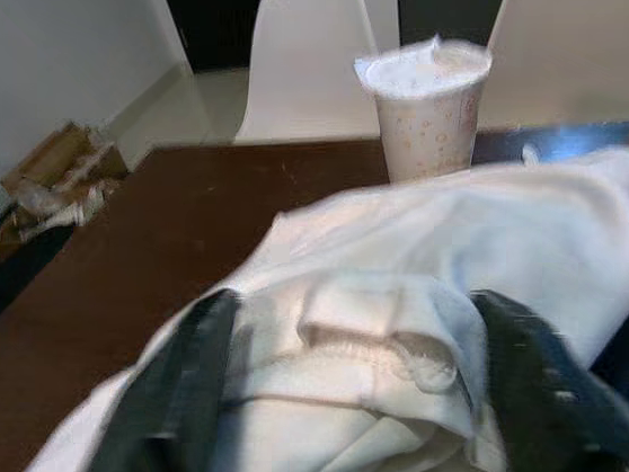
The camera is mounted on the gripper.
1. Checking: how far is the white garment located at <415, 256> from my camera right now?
~13.7 centimeters
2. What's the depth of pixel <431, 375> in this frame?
~8.7 centimeters
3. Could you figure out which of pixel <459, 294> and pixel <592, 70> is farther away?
pixel <592, 70>
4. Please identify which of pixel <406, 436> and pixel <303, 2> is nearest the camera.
pixel <406, 436>
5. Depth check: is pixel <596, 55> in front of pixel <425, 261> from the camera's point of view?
no
